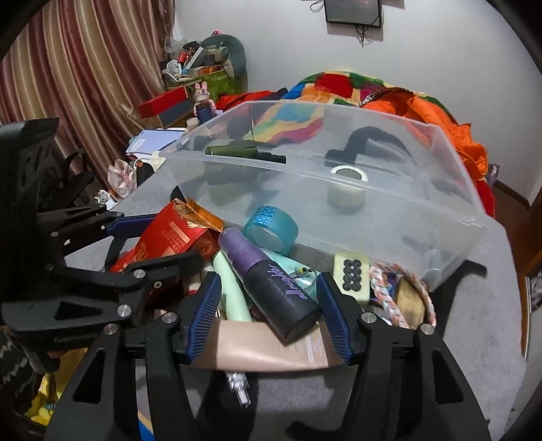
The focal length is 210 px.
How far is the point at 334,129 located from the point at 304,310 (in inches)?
8.52

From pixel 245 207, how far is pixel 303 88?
29.03 inches

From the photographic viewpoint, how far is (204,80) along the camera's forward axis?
4.309 feet

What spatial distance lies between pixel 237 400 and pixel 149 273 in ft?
0.308

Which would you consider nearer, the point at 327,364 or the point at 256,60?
the point at 327,364

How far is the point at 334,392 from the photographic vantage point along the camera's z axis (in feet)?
0.295

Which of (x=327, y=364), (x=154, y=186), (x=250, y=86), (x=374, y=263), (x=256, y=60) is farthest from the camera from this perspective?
(x=250, y=86)

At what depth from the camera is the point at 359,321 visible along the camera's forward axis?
70 mm

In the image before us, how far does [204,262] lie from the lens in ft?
0.489

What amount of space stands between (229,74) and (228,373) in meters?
1.952

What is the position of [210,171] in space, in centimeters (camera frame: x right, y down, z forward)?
(-4.2, -4.1, 15.2)

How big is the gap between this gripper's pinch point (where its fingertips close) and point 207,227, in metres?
0.056

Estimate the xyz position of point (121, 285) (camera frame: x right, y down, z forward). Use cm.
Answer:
(-7.5, 3.1, 8.6)

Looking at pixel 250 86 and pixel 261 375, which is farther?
pixel 250 86

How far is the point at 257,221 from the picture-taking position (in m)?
0.145

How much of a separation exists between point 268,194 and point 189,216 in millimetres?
61

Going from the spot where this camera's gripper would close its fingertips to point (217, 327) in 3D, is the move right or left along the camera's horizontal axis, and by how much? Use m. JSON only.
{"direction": "left", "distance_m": 0.028}

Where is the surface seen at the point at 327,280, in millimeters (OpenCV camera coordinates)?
(31, 28, 100)

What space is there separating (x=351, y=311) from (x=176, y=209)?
142 millimetres

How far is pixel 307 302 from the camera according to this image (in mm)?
98

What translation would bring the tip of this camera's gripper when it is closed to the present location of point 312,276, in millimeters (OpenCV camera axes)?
(30, -2, 6)

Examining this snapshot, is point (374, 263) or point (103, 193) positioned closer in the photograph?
point (374, 263)

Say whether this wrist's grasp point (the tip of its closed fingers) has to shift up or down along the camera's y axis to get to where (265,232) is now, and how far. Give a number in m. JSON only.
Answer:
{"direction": "up", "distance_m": 0.032}

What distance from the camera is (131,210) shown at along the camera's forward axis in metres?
0.239

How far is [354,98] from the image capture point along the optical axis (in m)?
0.626

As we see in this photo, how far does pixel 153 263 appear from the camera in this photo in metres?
0.110

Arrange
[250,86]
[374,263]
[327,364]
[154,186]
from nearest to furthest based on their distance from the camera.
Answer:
[327,364] < [374,263] < [154,186] < [250,86]
